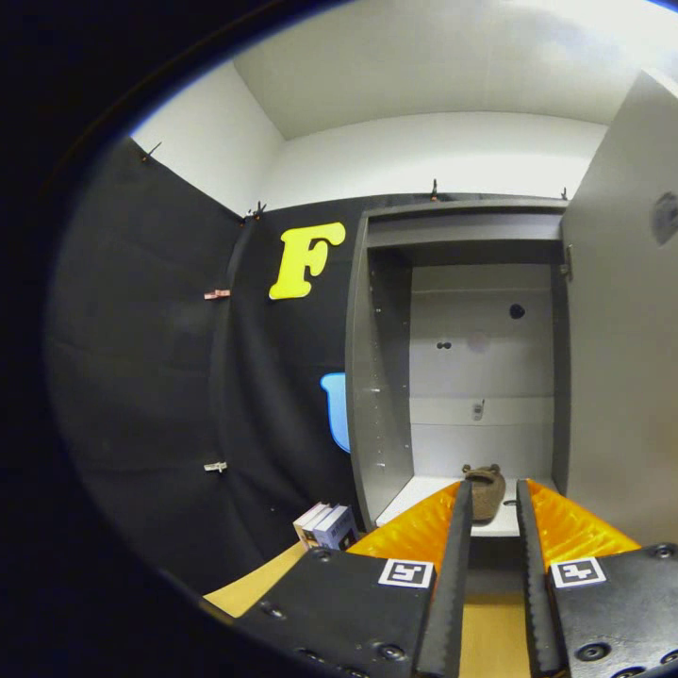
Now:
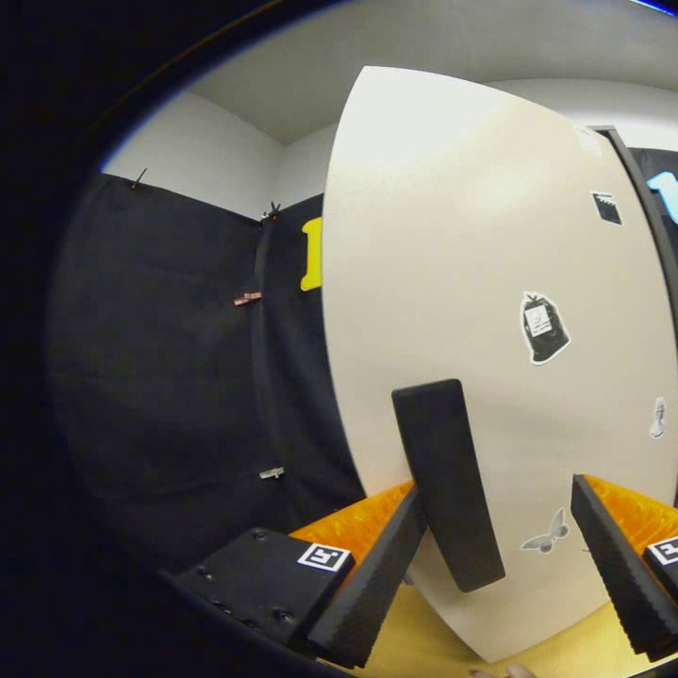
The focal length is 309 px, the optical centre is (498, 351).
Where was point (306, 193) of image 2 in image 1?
[296, 199]
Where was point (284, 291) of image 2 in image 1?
[252, 294]
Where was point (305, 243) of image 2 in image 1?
[281, 251]
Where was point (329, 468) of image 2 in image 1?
[268, 466]
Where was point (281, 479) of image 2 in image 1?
[223, 473]
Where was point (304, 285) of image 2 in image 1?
[273, 293]
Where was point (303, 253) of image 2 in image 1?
[277, 261]
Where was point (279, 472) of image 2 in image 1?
[222, 467]
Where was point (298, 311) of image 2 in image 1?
[263, 316]
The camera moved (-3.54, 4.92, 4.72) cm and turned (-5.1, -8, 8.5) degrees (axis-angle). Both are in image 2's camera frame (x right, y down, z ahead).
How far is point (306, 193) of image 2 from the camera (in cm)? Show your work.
Match in image 1: (296, 199)
Lens distortion: too large to triangulate
Depth ≈ 90.1 cm
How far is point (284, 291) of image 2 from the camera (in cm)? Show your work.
Match in image 1: (252, 294)
Lens distortion: too large to triangulate
Depth ≈ 86.1 cm
